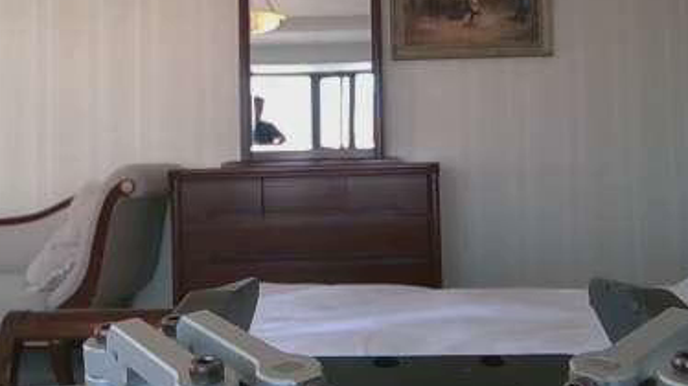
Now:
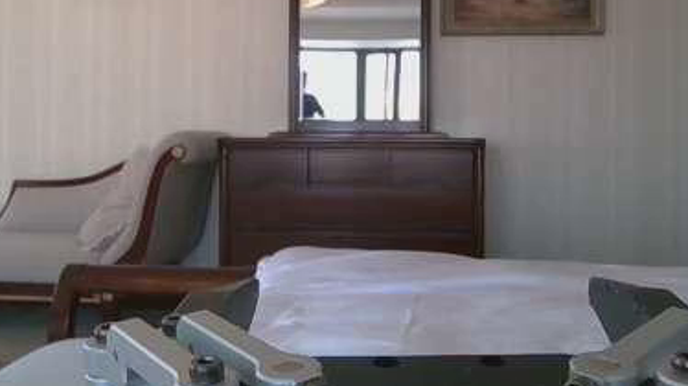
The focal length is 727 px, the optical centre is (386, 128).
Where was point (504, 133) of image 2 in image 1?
[458, 157]
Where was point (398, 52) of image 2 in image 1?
[352, 75]
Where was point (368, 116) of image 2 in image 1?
[323, 143]
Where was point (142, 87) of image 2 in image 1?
[89, 120]
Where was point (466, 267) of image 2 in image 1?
[419, 299]
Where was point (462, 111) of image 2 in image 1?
[416, 135]
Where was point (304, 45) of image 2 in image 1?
[255, 71]
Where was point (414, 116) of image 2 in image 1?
[369, 142]
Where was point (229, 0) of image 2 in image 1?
[177, 30]
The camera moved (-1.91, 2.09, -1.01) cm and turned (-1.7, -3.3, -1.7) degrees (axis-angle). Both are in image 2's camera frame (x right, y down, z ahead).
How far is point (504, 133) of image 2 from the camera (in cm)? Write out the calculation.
Same point in image 1: (458, 157)
Lens distortion: small
With the camera's turn undone = (458, 157) rotated by (1.7, 3.3, 1.7) degrees = (500, 138)
Shift in y = 138 - 133 = 5 px, too small to triangulate
Estimated depth: about 354.1 cm
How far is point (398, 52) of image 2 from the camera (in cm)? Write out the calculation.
Same point in image 1: (352, 75)
Lens distortion: small
With the camera's turn undone = (352, 75) rotated by (1.7, 3.3, 1.7) degrees = (396, 53)
Shift in x = 396 - 398 = -2 px, too small to triangulate
Estimated depth: about 353.1 cm
